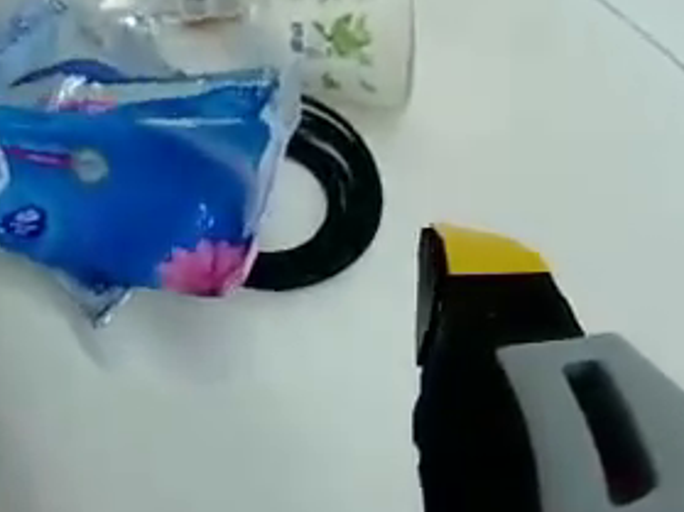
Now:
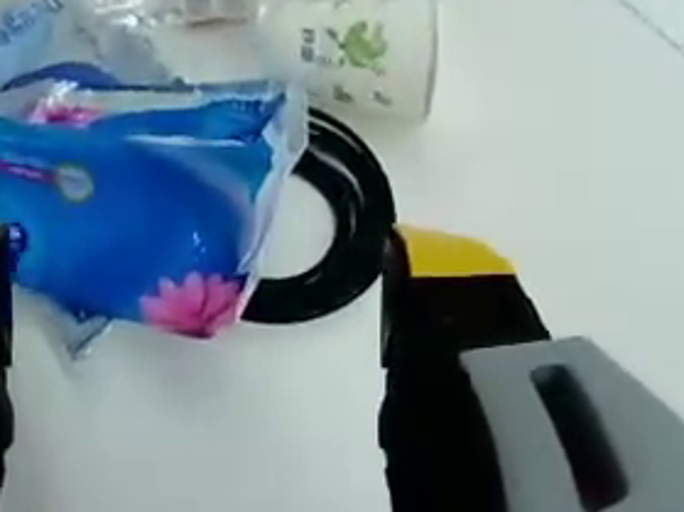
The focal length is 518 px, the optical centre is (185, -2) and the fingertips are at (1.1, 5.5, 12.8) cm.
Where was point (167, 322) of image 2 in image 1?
[182, 284]
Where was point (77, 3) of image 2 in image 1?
[80, 5]
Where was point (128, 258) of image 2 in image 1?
[142, 231]
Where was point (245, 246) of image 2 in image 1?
[249, 211]
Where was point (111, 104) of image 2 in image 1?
[118, 95]
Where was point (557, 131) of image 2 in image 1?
[532, 116]
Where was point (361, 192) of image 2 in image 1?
[350, 172]
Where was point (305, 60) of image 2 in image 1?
[295, 50]
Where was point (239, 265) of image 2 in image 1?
[244, 230]
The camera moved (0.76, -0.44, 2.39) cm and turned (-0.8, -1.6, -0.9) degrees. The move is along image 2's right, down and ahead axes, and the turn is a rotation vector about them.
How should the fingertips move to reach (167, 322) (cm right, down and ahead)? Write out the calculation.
In image 1: (182, 284)
Lens distortion: too large to triangulate
Estimated depth ≈ 14.6 cm
Right of the camera ≈ -0.6 cm
Down from the camera ≈ 10.6 cm
Offset = (right, down, depth) − fingertips = (-0.6, 10.6, 14.6) − (1.1, 5.5, 12.8) = (-1.7, 5.1, 1.8) cm
Between the fingers? no
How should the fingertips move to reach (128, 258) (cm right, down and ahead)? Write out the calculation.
In image 1: (142, 231)
Lens distortion: too large to triangulate
Estimated depth ≈ 16.9 cm
Right of the camera ≈ -2.1 cm
Down from the camera ≈ 9.4 cm
Offset = (right, down, depth) − fingertips = (-2.1, 9.4, 16.9) − (1.1, 5.5, 12.8) = (-3.2, 3.9, 4.1) cm
Between the fingers? no
